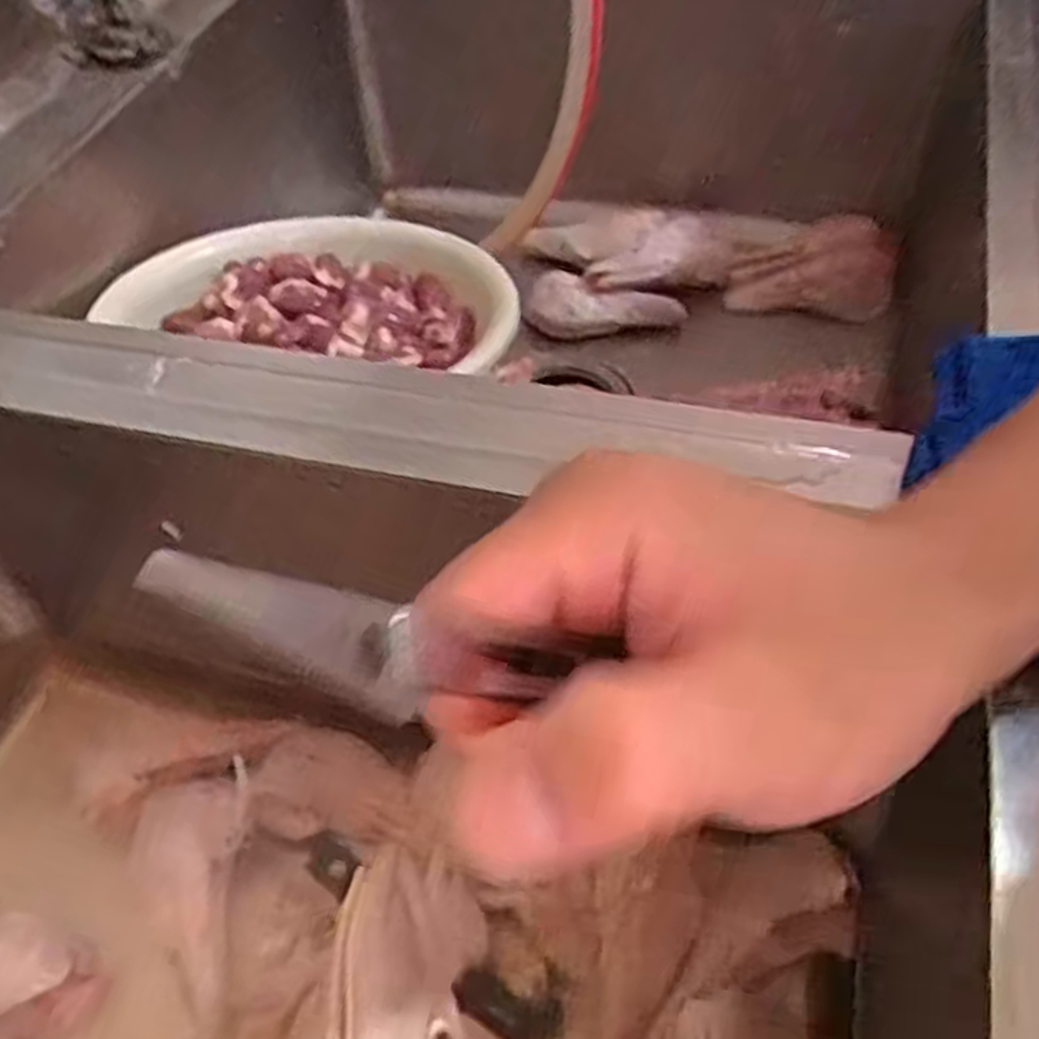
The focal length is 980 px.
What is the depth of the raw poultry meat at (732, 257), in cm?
84.1
